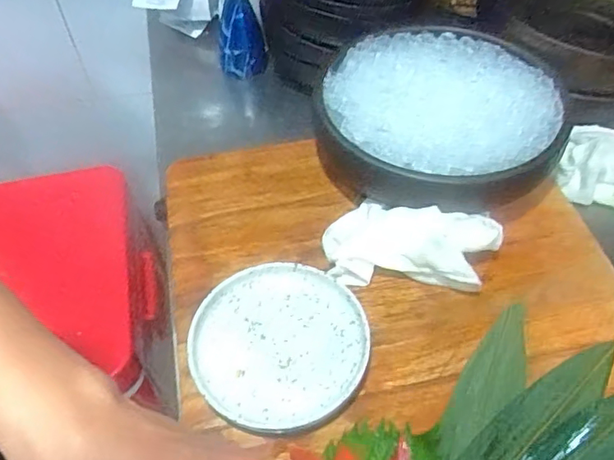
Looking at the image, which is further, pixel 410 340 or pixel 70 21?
pixel 70 21

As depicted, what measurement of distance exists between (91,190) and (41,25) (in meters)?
0.307

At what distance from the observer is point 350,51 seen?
1.799 ft

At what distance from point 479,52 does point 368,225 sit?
23.6 centimetres

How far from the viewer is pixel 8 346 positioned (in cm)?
26.7

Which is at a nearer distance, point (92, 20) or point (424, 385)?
point (424, 385)

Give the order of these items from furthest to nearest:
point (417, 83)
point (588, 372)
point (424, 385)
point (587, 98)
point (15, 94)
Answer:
point (15, 94) → point (587, 98) → point (417, 83) → point (424, 385) → point (588, 372)

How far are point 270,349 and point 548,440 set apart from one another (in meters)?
0.213

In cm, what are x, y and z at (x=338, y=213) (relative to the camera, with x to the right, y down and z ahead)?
(3.0, -1.6, 51.9)

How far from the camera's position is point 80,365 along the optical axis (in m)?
0.276

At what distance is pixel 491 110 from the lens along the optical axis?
1.649ft

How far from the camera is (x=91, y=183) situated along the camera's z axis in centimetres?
106.2

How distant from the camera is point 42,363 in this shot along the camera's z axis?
268 millimetres

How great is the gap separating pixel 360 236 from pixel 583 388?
0.775 feet

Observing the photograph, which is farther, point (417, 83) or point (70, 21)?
point (70, 21)

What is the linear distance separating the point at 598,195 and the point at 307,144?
30.5cm

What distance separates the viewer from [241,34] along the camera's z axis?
68.0 centimetres

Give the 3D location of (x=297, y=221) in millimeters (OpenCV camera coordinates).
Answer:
(-9, -8, 518)

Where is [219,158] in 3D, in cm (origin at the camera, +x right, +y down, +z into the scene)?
(-9.0, -7.3, 56.3)

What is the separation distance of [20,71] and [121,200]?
0.284 m

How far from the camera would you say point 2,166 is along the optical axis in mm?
1092

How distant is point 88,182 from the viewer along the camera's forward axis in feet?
3.487

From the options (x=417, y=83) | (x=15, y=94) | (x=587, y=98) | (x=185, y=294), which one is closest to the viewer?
(x=185, y=294)
